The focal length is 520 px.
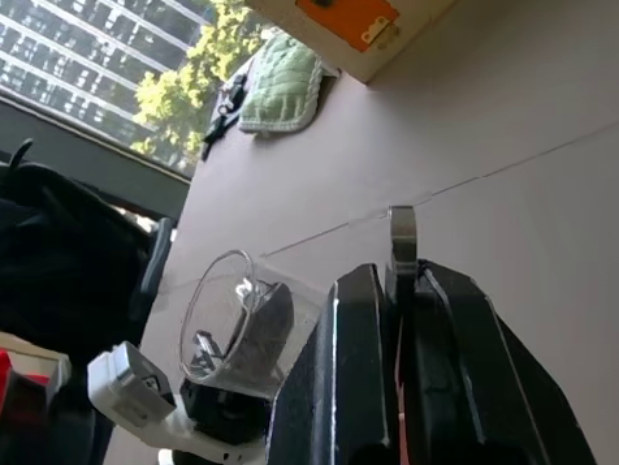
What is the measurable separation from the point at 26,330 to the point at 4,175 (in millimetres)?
260

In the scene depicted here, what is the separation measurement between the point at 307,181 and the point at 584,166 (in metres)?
0.28

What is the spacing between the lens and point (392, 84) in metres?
0.41

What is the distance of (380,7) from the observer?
396mm

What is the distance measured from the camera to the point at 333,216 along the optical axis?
0.42m

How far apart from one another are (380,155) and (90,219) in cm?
66.5

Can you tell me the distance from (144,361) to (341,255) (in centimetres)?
15.2

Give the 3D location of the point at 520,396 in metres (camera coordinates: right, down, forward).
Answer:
(0.026, 0.020, 0.061)

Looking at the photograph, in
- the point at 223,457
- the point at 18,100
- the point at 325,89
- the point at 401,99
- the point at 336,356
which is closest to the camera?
the point at 336,356

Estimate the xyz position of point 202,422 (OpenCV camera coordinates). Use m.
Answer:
(-0.059, 0.107, 0.293)

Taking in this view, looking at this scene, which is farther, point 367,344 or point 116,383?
point 116,383

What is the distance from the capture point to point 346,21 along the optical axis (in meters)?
0.41

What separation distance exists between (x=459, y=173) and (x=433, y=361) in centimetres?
25.4

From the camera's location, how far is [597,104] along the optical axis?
24.3cm

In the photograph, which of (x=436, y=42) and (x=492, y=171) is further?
(x=436, y=42)

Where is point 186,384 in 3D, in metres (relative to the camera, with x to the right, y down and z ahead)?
(-0.072, 0.090, 0.310)

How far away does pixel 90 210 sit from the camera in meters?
0.91

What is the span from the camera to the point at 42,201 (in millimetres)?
886

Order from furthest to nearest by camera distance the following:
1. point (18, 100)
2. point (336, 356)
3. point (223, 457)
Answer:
point (18, 100) > point (223, 457) > point (336, 356)

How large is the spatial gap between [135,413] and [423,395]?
251mm

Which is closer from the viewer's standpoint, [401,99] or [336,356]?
[336,356]

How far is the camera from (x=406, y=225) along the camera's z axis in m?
0.08

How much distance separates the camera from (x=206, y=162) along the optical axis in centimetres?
79.5
